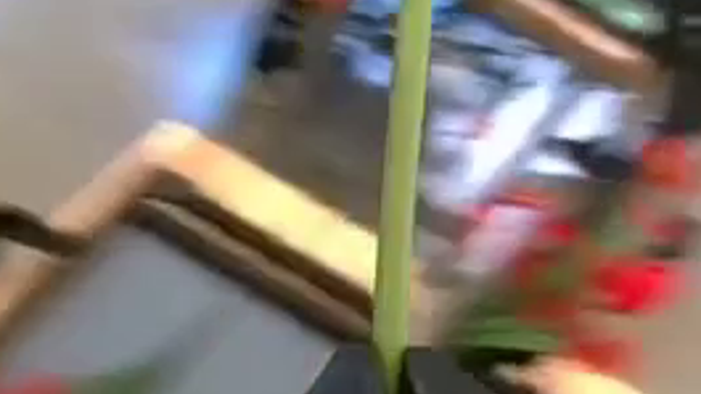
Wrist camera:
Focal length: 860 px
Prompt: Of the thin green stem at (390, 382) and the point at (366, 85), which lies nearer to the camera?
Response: Of the thin green stem at (390, 382) and the point at (366, 85), the shallower in depth is the thin green stem at (390, 382).

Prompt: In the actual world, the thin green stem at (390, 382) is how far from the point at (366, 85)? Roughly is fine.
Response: Measured point to point, the thin green stem at (390, 382) and the point at (366, 85) are 10 feet apart.

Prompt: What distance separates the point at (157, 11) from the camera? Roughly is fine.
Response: As far as I can tell, the point at (157, 11) is 10 feet from the camera.

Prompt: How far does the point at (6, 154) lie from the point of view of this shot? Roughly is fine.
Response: The range from the camera to the point at (6, 154) is 7 feet.

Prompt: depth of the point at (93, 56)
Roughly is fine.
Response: The point at (93, 56) has a depth from the camera of 9 feet.

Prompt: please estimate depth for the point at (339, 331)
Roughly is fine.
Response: The camera sees the point at (339, 331) at a depth of 3 feet.

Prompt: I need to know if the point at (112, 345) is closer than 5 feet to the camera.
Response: yep

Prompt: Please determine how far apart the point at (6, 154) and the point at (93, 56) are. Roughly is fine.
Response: From the point at (6, 154) to the point at (93, 56) it is 2 feet.

